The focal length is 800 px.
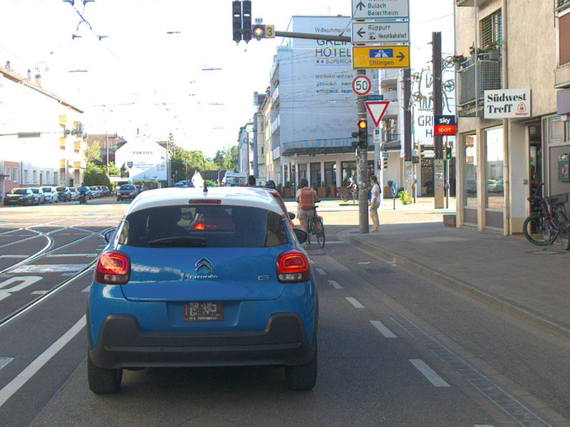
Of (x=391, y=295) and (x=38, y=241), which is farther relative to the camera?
(x=38, y=241)

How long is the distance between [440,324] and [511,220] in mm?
10646

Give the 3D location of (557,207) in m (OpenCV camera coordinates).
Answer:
(5.32, -0.11, 15.58)

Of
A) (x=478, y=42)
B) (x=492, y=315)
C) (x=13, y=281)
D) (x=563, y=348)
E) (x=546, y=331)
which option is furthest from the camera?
(x=478, y=42)

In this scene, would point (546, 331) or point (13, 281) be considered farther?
point (13, 281)

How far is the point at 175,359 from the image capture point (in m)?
5.45

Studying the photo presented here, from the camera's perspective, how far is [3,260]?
16.2 meters

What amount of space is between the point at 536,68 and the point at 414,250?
470cm

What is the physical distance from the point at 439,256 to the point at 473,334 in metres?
6.91

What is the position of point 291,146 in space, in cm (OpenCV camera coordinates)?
(57, -594, 7399)

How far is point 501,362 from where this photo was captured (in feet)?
23.2

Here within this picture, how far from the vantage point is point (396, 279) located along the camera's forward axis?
42.1 ft

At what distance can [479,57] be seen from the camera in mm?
19181

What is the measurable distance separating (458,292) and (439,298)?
1.90ft

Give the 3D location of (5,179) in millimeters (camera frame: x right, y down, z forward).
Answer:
(-27151, -3161, 77906)

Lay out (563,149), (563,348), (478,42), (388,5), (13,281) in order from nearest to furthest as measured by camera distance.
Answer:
(563,348) < (13,281) < (563,149) < (478,42) < (388,5)

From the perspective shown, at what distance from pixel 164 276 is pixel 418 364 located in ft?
8.33

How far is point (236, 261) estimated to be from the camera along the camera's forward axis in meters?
5.61

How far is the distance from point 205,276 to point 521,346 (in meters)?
3.46

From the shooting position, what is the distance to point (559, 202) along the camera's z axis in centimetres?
1529

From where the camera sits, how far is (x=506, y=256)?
14.3 meters

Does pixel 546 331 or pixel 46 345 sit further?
pixel 546 331

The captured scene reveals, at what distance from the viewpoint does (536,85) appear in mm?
17212
